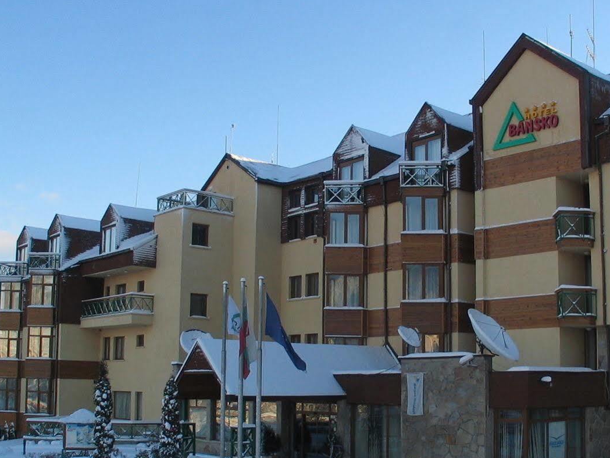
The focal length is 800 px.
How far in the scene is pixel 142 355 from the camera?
4348cm

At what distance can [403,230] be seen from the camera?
32.9 m

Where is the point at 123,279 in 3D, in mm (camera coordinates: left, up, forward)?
(10198, -2913, 46223)

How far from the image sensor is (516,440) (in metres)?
23.3

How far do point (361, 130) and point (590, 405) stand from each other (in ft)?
58.1

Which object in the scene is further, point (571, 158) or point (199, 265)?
point (199, 265)

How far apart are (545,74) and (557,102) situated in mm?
1235

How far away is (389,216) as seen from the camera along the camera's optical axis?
35303 mm

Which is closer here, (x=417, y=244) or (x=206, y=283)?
(x=417, y=244)

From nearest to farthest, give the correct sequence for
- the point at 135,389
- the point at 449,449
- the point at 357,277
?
the point at 449,449 < the point at 357,277 < the point at 135,389

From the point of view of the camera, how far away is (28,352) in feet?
160

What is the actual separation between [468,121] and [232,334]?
13763mm

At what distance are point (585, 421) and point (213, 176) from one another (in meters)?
25.2

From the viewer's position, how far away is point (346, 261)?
35.9m

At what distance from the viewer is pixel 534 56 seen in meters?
29.7

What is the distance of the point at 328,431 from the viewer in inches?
1161

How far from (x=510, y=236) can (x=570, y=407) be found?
23.3 ft

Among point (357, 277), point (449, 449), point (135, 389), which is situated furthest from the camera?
point (135, 389)

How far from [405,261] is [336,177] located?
755 cm

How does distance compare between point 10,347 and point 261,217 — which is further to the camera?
point 10,347

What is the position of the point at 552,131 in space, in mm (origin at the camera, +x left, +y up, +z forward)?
(-8947, 3519, 28650)

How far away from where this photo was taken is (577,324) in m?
26.8

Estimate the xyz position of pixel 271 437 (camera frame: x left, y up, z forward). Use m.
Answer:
(1.29, -8.01, 30.38)
